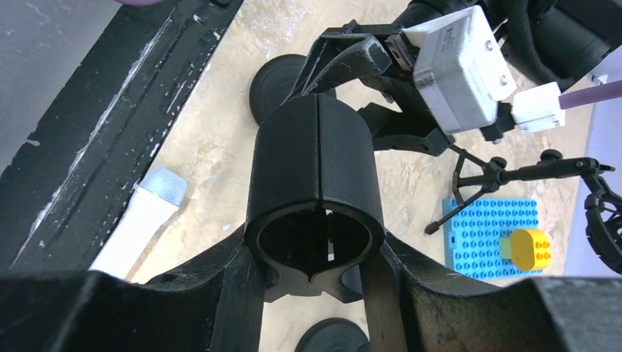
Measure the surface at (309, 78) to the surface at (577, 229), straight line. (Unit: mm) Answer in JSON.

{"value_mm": 658}

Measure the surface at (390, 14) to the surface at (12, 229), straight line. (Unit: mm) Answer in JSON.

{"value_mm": 568}

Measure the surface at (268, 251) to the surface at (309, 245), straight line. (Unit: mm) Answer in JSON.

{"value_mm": 20}

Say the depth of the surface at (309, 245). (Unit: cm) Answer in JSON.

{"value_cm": 11.8}

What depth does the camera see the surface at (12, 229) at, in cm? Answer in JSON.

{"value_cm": 31.2}

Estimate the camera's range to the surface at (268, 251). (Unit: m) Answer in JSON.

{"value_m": 0.102}

